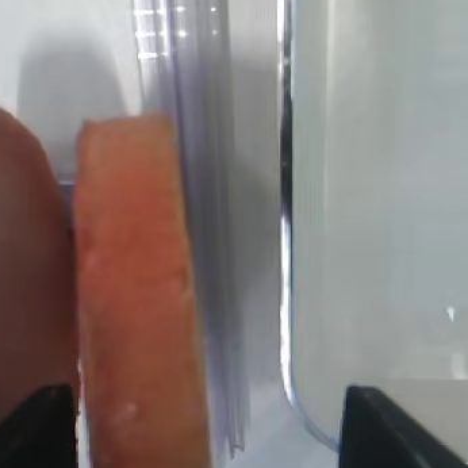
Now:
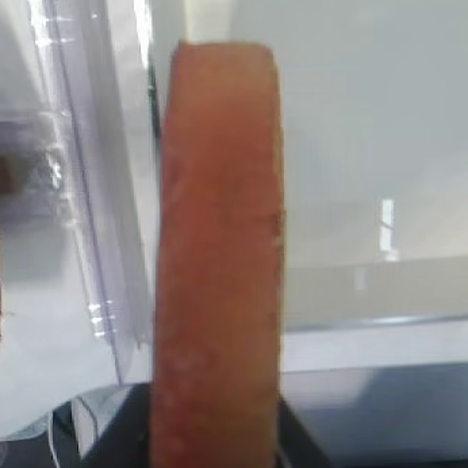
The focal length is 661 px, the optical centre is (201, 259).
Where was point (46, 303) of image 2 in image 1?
hidden
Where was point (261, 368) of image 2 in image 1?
moved
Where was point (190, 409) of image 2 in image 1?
moved
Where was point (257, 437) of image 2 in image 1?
on the gripper
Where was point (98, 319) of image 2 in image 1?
hidden
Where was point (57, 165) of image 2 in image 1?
hidden
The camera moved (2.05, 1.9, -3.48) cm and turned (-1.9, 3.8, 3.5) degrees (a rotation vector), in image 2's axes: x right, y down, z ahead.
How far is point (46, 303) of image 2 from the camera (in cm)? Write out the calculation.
Match in image 1: hidden, so can't triangulate
Estimated depth ≈ 23.4 cm
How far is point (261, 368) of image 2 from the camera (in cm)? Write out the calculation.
Match in image 1: it moved, so can't triangulate
Estimated depth ≈ 8.0 cm
